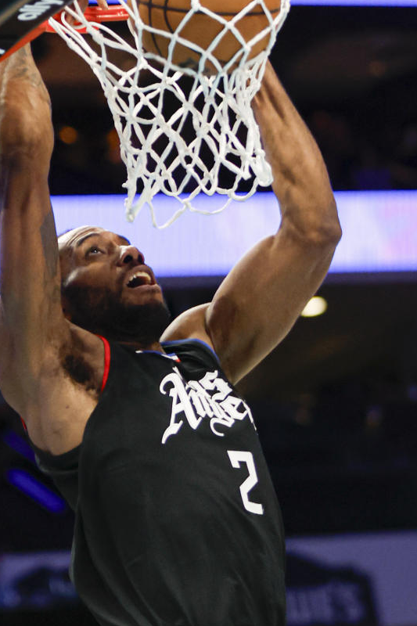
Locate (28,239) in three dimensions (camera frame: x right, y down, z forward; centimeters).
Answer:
(-36, -14, 552)

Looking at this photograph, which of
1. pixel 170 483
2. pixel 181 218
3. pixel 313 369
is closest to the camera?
pixel 170 483

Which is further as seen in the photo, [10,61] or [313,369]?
[313,369]

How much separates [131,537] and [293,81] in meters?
20.1

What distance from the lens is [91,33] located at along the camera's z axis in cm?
621

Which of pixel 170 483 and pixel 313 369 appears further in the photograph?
pixel 313 369

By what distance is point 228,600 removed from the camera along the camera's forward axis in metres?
5.45

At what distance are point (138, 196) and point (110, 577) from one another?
10303 millimetres

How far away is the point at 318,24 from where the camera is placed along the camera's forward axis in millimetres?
19431

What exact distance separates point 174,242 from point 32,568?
507cm

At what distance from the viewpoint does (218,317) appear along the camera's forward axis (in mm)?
6628

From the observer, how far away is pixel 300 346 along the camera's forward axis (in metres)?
29.4

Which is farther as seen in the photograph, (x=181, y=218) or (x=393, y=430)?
(x=393, y=430)

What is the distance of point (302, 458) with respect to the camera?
23.8 metres

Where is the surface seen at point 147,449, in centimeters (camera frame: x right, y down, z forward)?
(-12, 28, 565)

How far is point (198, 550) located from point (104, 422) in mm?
416

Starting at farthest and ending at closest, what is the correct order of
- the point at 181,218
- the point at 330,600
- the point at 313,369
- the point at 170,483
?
the point at 313,369 → the point at 330,600 → the point at 181,218 → the point at 170,483

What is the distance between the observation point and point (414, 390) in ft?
83.1

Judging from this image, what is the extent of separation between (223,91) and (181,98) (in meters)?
0.74

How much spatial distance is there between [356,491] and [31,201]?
17824 millimetres

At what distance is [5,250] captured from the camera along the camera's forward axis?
5.53m

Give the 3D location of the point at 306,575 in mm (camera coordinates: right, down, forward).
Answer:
(782, 2099, 22296)

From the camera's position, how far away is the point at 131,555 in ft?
18.0
